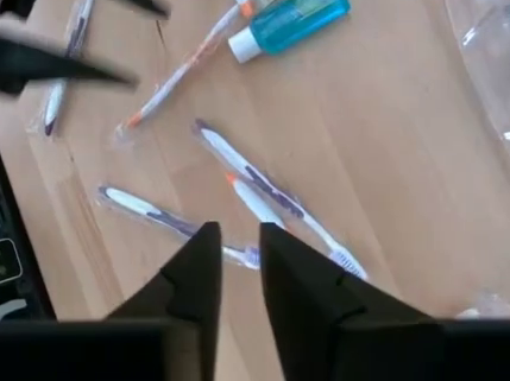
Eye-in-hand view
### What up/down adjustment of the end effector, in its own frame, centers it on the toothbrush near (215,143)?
Down by 3.4 cm

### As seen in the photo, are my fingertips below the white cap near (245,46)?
Yes

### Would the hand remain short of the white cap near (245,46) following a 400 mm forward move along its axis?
No

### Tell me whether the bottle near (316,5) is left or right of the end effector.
Right

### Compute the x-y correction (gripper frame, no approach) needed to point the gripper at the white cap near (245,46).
Right by 1.8 cm; up by 4.3 cm

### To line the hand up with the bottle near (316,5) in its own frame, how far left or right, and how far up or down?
Right by 6.7 cm; up by 7.3 cm

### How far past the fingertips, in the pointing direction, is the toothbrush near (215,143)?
Approx. 21.9 cm

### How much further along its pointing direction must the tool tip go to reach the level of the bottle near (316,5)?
Approx. 20.6 cm

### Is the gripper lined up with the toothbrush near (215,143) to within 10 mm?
No

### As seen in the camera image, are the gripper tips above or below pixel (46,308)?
Above

